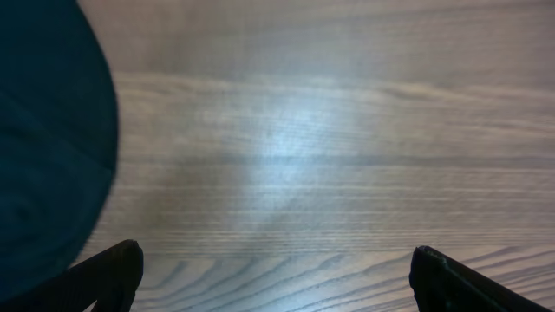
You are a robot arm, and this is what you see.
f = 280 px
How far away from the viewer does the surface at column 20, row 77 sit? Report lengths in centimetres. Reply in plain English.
About 22.6 cm.
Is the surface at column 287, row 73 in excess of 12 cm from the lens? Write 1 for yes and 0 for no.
1
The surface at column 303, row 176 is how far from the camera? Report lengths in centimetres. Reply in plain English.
Its depth is about 25.5 cm.
